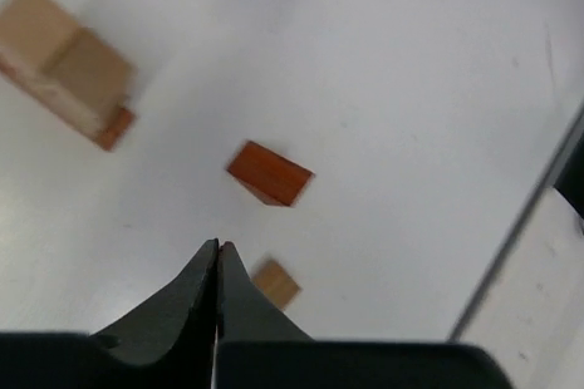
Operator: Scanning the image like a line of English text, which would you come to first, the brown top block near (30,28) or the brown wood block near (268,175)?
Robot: The brown top block.
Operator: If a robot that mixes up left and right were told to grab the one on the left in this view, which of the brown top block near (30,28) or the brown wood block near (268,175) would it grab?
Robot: The brown wood block.
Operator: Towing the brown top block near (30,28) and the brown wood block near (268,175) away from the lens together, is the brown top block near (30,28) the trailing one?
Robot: Yes.
